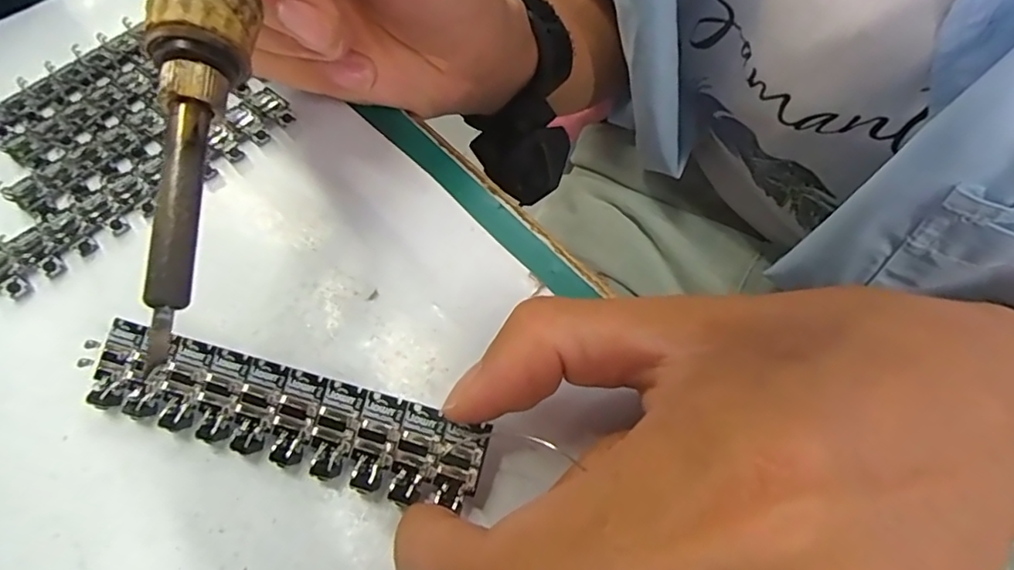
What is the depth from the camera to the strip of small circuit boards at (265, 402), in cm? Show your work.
Edges: (98, 358), (480, 475)
Actual span across the line of sight ≈ 10.3 cm
Span in the image = sqrt((480 - 98)^2 + (475 - 358)^2) = 400 px
Focal length ≈ 570 px
Distance from the camera = focal length * actual span / span in the image = 570 * 10.3 / 400 = 14.7 cm
